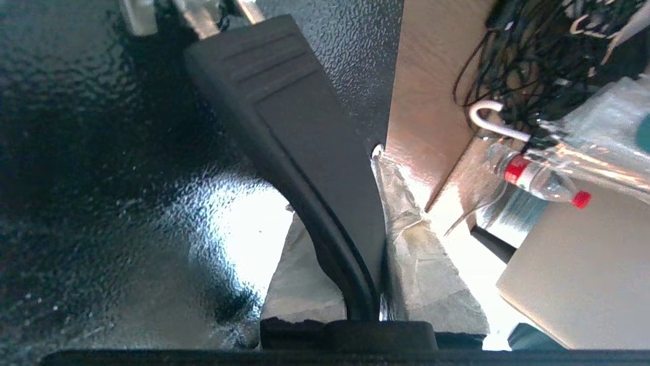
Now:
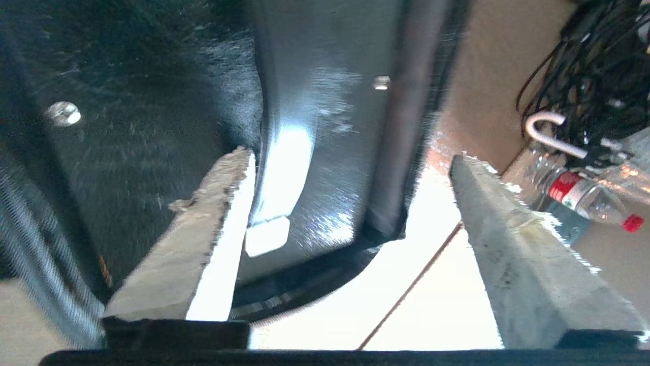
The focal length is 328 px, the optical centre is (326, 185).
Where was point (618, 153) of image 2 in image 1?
[553, 134]
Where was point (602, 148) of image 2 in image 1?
[542, 130]
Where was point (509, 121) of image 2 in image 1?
[450, 113]
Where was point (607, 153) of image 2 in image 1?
[547, 134]
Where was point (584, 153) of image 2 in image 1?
[527, 137]
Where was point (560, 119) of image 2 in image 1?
[498, 106]
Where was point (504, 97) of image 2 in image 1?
[438, 91]
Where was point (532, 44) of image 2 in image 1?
[456, 38]
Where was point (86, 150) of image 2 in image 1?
out of view
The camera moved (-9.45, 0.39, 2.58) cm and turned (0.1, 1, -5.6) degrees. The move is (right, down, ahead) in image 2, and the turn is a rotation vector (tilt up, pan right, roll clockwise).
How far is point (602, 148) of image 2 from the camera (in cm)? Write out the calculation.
Same point in image 1: (542, 130)
Lens distortion: small
With the camera's turn undone = (542, 130) rotated by (-0.1, -1, 5.6) degrees = (538, 152)
Shift in x = 538 − 602 = -64 px
Pixels from centre = 538 − 326 = 212 px
Depth = (focal length × move right − pixels from centre × move ahead) ÷ shift = (328 × (-9.45) − 212 × 2.58) ÷ (-64) = (-3099.6 − 546.96) ÷ (-64) = -3646.56 ÷ (-64) = 57.0 cm
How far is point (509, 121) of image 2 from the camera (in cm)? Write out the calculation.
Same point in image 1: (450, 113)
Lens distortion: small
With the camera's turn undone = (450, 113) rotated by (-0.1, -1, 5.6) degrees = (450, 126)
Shift in x = 450 − 509 = -59 px
Pixels from centre = 450 − 326 = 124 px
Depth = (focal length × move right − pixels from centre × move ahead) ÷ shift = (328 × (-9.45) − 124 × 2.58) ÷ (-59) = (-3099.6 − 319.92) ÷ (-59) = -3419.52 ÷ (-59) = 58.0 cm
